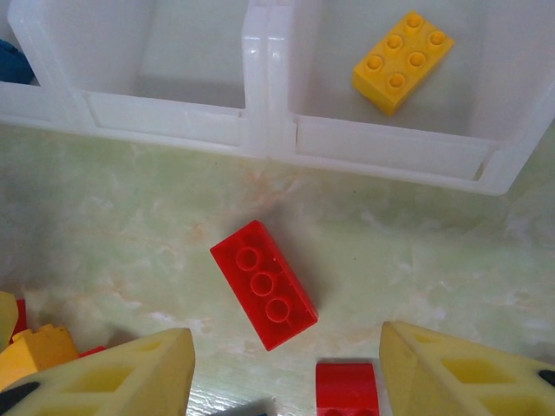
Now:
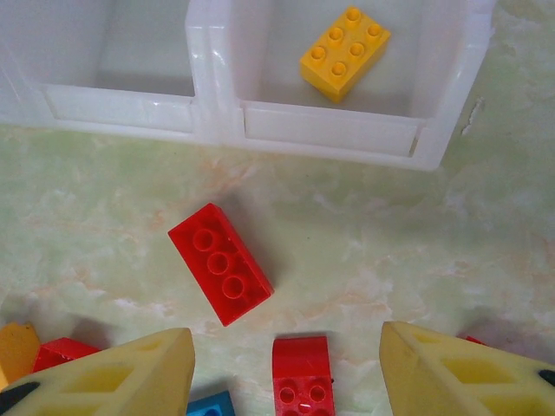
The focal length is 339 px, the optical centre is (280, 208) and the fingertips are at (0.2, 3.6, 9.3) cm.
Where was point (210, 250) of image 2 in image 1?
[254, 269]
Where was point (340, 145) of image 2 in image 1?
[398, 165]
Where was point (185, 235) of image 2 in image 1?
[227, 252]
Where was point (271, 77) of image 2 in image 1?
[319, 85]
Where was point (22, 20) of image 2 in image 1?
[68, 25]
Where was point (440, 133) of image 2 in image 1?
[515, 157]
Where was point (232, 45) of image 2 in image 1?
[290, 58]
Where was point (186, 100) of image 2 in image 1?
[235, 112]
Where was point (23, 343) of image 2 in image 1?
[59, 347]
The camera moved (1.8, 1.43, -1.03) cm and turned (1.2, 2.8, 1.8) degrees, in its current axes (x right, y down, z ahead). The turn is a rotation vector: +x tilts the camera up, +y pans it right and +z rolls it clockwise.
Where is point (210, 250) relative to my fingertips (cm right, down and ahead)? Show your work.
In image 1: (254, 269)
Lens distortion: small
With the camera's turn undone = (254, 269) rotated by (-1.2, -2.8, -1.8) degrees = (239, 278)
Shift in x = 239 - 210 = 29 px
Pixels from centre = 239 - 280 = -41 px
Depth = (focal length * move right - pixels from centre * move ahead) / shift = (339 * 1.8 - (-41) * (-1.03)) / 29 = (610.2 - 42.23) / 29 = 567.97 / 29 = 19.6 cm
Right of the camera = (x - centre x) * depth / focal length = (210 - 280) * 19.6 / 339 = -4.0 cm
Down from the camera = (y - centre y) * depth / focal length = (250 - 208) * 19.6 / 339 = 2.4 cm
Offset = (right, down, depth) - fingertips = (-4.0, 2.4, 19.6) - (0.2, 3.6, 9.3) = (-4.2, -1.2, 10.3) cm
Between the fingers? no
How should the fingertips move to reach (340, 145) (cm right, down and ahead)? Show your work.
In image 1: (398, 165)
Lens distortion: small
With the camera's turn undone = (398, 165) rotated by (-1.2, -2.8, -1.8) degrees = (378, 169)
Shift in x = 378 - 340 = 38 px
Pixels from centre = 378 - 280 = 98 px
Depth = (focal length * move right - pixels from centre * move ahead) / shift = (339 * 1.8 - 98 * (-1.03)) / 38 = (610.2 - (-100.94)) / 38 = 711.14 / 38 = 18.7 cm
Right of the camera = (x - centre x) * depth / focal length = (340 - 280) * 18.7 / 339 = 3.3 cm
Down from the camera = (y - centre y) * depth / focal length = (145 - 208) * 18.7 / 339 = -3.5 cm
Offset = (right, down, depth) - fingertips = (3.3, -3.5, 18.7) - (0.2, 3.6, 9.3) = (3.1, -7.1, 9.4) cm
Between the fingers? no
